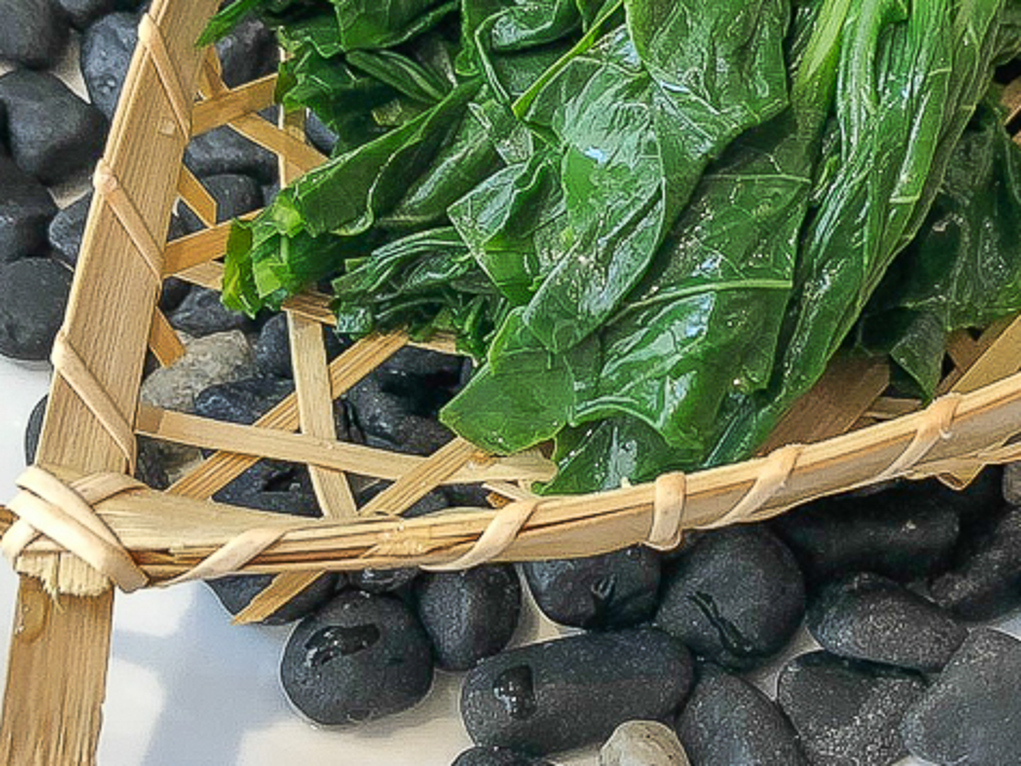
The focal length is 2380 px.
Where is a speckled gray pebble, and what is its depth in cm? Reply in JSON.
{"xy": [1015, 713], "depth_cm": 31.0}
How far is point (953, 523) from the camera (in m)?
0.334
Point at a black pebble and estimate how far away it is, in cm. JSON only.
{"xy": [575, 689], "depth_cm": 31.5}
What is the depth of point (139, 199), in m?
0.322
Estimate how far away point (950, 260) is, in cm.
33.3
